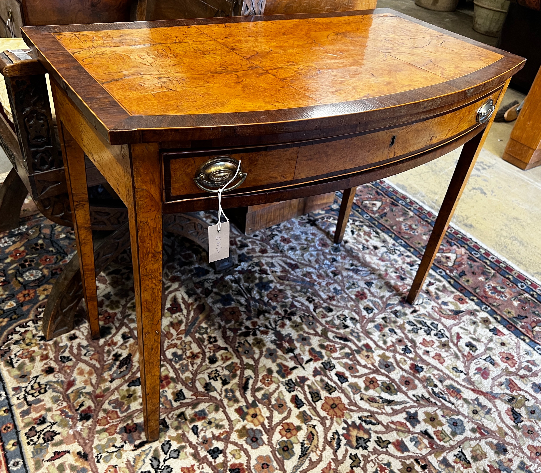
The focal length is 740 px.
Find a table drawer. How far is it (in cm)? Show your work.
Location: (319, 155)
Edge pixels: (165, 184), (495, 100)
Size in the image = sqrt((495 - 165)^2 + (184 - 100)^2) = 341 px
True size ≈ 55.6 cm
Distance from the camera = focal length * true size / size in the image = 740 * 55.6 / 341 = 120.7 cm
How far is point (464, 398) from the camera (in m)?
1.580
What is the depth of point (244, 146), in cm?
111.5
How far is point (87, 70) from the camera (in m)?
1.177
